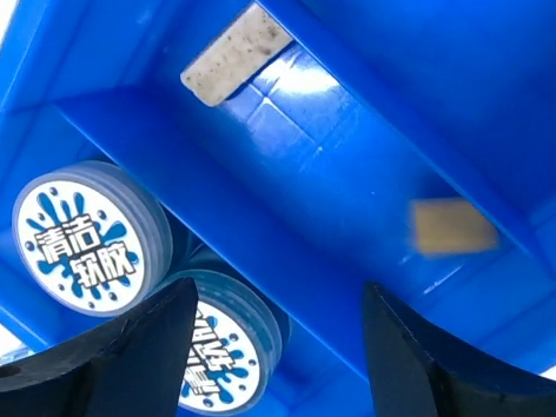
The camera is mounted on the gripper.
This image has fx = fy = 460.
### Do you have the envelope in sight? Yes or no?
no

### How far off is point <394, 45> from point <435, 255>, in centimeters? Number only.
9.7

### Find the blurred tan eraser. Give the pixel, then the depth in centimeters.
<451, 226>, 19.7 cm

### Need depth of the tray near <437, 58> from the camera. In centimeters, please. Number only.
18.9

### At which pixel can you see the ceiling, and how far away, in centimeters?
not visible

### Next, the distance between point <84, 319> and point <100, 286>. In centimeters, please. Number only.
3.6

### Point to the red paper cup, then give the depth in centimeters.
no red paper cup in this image

